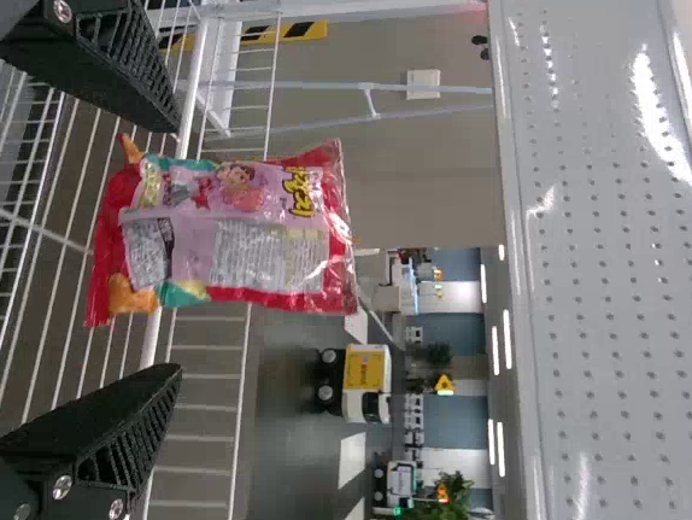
Let me know the depth of the spot at pixel (300, 378).
[A] 896 cm
[B] 1794 cm
[C] 447 cm
Answer: [C] 447 cm
Distance of the spot at pixel (574, 89) relative to the spot at pixel (300, 378)?
[A] 296 cm
[B] 425 cm
Answer: [B] 425 cm
distance from camera to the spot at pixel (491, 138)?
[A] 156 cm
[B] 82 cm
Answer: [A] 156 cm
Give me the depth of the spot at pixel (309, 69).
[A] 179 cm
[B] 264 cm
Answer: [A] 179 cm
